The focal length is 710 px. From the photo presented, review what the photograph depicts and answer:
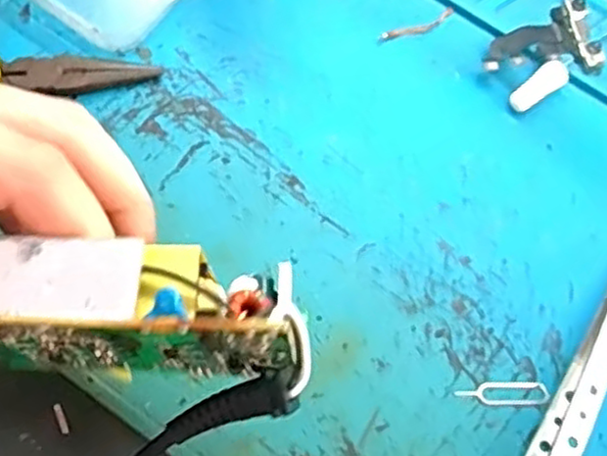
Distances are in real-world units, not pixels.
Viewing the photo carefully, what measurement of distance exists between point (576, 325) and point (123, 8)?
21.2 cm

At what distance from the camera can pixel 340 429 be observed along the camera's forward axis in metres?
0.24

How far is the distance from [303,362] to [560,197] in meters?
0.15

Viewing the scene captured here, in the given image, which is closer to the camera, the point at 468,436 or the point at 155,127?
the point at 468,436

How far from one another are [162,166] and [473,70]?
131 millimetres

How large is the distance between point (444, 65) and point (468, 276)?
3.45 inches

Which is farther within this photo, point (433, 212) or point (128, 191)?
point (433, 212)

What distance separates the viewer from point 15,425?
235mm

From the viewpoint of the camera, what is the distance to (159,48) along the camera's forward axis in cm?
28.5

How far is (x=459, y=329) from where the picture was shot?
10.24 inches

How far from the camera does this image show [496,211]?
276mm

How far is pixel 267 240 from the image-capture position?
0.867ft

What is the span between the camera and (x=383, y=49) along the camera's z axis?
29.4cm

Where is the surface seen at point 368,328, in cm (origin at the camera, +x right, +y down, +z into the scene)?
(2.3, 3.6, 25.8)

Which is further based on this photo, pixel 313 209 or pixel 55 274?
pixel 313 209

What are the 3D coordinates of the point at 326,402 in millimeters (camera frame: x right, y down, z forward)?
(8, 61, 248)

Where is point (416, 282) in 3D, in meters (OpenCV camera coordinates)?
(0.041, 0.020, 0.264)

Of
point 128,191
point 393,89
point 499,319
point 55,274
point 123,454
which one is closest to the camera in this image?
point 55,274

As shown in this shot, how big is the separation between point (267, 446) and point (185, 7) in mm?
176

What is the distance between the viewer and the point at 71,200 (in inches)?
6.84

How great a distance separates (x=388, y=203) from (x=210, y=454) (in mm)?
113

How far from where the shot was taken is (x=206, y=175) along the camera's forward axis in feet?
0.89

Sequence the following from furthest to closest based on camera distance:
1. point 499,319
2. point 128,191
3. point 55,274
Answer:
1. point 499,319
2. point 128,191
3. point 55,274
